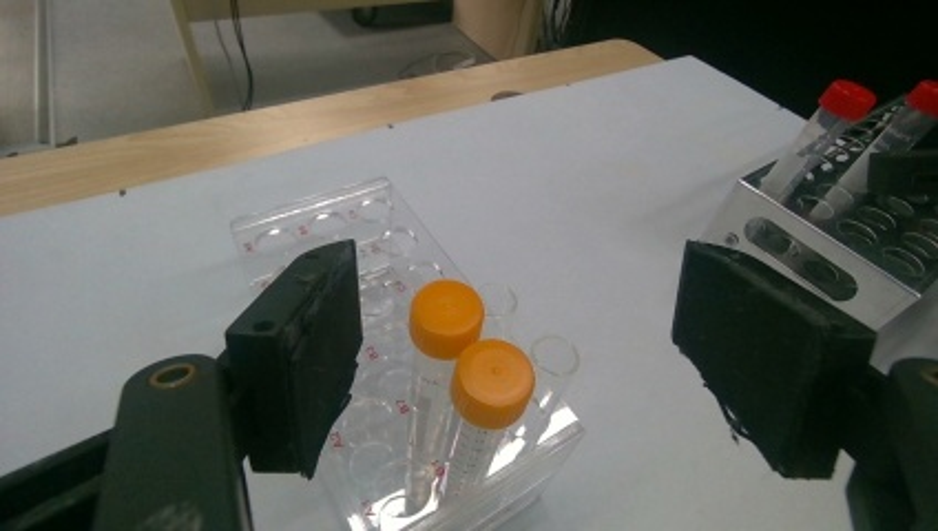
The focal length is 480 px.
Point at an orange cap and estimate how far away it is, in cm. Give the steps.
Location: (494, 375)
Edge pixels: (478, 426), (506, 342)
Size in pixels = √((506 - 478)² + (426 - 342)²) = 89 px
Real size ≈ 2.2 cm
Distance from the camera = focal length · real size / size in pixels = 480 · 2.2 / 89 = 11.9 cm
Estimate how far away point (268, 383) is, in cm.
7.1
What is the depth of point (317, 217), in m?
0.223
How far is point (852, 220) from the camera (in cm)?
26.1
